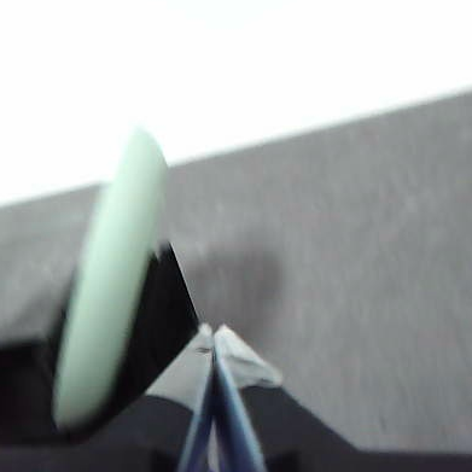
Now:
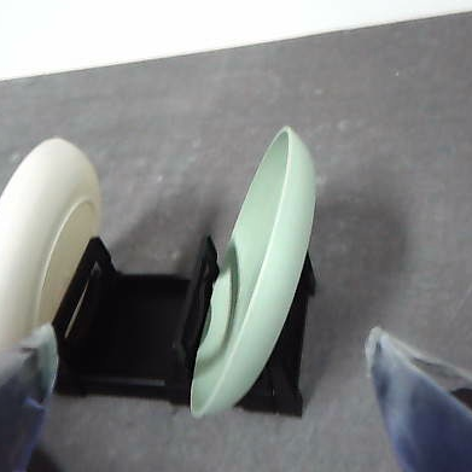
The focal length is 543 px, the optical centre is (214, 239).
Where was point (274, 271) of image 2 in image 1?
[116, 203]
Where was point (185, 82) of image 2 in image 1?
[79, 202]
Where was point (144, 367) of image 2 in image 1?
[11, 424]
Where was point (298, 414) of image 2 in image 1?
hidden
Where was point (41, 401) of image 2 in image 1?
on the gripper
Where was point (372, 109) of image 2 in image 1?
[245, 195]
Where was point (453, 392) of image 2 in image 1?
on the gripper
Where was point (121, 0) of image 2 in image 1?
[19, 139]
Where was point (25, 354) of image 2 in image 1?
on the gripper
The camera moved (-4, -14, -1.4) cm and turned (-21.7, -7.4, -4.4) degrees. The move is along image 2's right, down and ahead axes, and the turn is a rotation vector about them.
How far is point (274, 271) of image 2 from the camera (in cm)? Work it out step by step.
In image 1: (116, 203)
Lens distortion: small
Without the rotation = (116, 203) rotated by (21.7, 7.4, 4.4) degrees = (193, -23)
Parallax in y = -23 − 271 = -294 px
Pixels from centre = -23 − 239 = -262 px
Depth = (focal length × move down − pixels from centre × move ahead) / parallax = (543 × (-14) − (-262) × (-1.4)) / (-294) = (-7602 − 366.8) / (-294) = -7968.8 / (-294) = 27.1 cm
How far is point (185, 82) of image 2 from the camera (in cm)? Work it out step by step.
In image 1: (79, 202)
Lens distortion: small
Without the rotation = (79, 202) rotated by (21.7, 7.4, 4.4) degrees = (154, -26)
Parallax in y = -26 − 82 = -108 px
Pixels from centre = -26 − 239 = -265 px
Depth = (focal length × move down − pixels from centre × move ahead) / parallax = (543 × (-14) − (-265) × (-1.4)) / (-108) = (-7602 − 371) / (-108) = -7973 / (-108) = 73.8 cm
